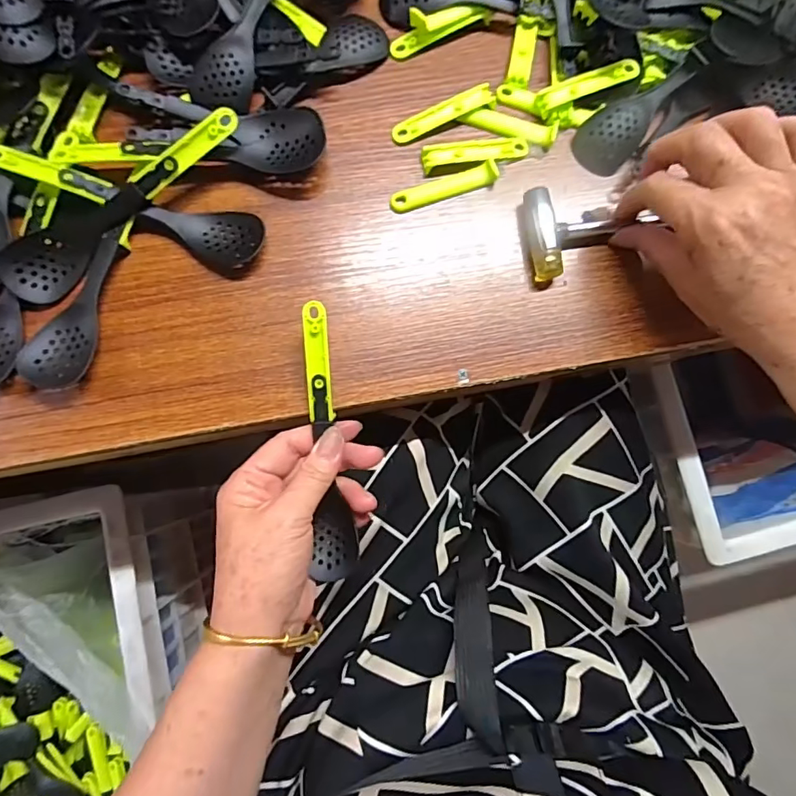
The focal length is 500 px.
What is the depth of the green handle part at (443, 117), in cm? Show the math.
Edges: (392, 140), (493, 92)
Actual size: about 7.9 cm
Size in the image = sqrt((493 - 392)^2 + (140 - 92)^2) = 112 px
Depth = focal length * actual size / size in the image = 500 * 7.9 / 112 = 35.3 cm
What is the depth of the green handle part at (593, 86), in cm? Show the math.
Edges: (535, 106), (638, 63)
Actual size: about 7.9 cm
Size in the image = sqrt((638 - 535)^2 + (106 - 63)^2) = 112 px
Depth = focal length * actual size / size in the image = 500 * 7.9 / 112 = 35.3 cm
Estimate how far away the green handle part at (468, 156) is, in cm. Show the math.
Edges: (420, 162), (528, 144)
Actual size: about 7.6 cm
Size in the image = sqrt((528 - 420)^2 + (162 - 144)^2) = 109 px
Depth = focal length * actual size / size in the image = 500 * 7.6 / 109 = 34.9 cm
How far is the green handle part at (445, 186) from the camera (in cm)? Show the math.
Edges: (390, 207), (498, 169)
Actual size: about 8.0 cm
Size in the image = sqrt((498 - 390)^2 + (207 - 169)^2) = 114 px
Depth = focal length * actual size / size in the image = 500 * 8.0 / 114 = 35.1 cm
